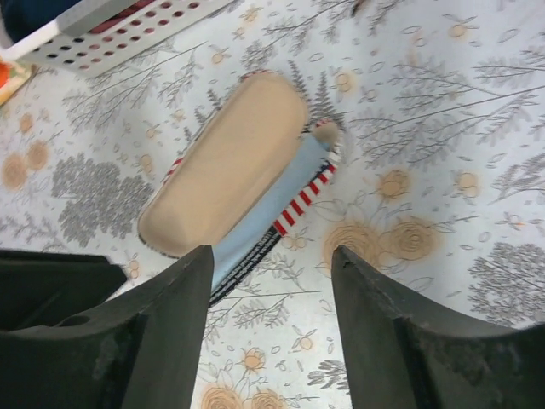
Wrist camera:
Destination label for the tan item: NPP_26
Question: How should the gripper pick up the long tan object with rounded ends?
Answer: Grip gently across its narrow width

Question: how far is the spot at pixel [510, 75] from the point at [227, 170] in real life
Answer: The direct distance between the point at [227, 170] and the spot at pixel [510, 75] works out to 0.195 m.

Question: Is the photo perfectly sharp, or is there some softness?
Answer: The image looks slightly soft, and the dark gripper parts close to the camera lack fine detail.

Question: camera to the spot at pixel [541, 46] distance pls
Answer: The camera sees the spot at pixel [541, 46] at a depth of 0.221 m.

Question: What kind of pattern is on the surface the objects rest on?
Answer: A floral and leafy print

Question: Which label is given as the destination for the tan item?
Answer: NPP_26

